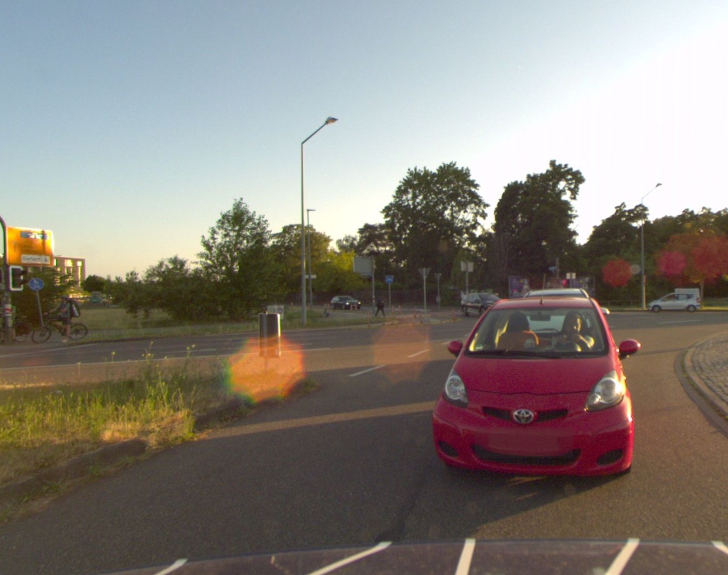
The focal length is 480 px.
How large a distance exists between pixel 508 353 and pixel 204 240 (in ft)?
97.4

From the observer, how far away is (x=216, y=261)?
105ft

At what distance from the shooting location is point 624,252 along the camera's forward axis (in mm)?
54589

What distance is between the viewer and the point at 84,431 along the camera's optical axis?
20.4 ft

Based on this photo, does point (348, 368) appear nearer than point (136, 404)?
No

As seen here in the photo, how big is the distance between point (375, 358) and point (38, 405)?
688 centimetres

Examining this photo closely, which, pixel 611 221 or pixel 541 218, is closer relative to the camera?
pixel 541 218

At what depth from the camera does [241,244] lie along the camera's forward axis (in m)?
32.0

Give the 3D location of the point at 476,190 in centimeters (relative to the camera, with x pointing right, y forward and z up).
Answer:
(1582, 6466, 1337)

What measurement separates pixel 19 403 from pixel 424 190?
59330 mm

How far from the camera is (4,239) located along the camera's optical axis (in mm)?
22082

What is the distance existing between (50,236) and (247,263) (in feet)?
35.2

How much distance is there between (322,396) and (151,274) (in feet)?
83.5

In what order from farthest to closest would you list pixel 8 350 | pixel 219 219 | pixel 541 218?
pixel 541 218, pixel 219 219, pixel 8 350

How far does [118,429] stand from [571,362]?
5177 mm

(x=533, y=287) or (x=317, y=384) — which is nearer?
(x=317, y=384)

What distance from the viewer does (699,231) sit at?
36079 millimetres

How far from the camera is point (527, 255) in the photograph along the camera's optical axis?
49.7 metres

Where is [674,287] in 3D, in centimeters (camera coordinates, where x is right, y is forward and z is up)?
(4813, 6636, 17)

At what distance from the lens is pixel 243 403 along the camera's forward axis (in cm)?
735

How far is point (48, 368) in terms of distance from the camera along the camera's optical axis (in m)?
14.7

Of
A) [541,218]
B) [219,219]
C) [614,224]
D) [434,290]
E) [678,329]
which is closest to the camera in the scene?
[678,329]

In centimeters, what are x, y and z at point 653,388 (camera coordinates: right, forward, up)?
(472, 702, -165)
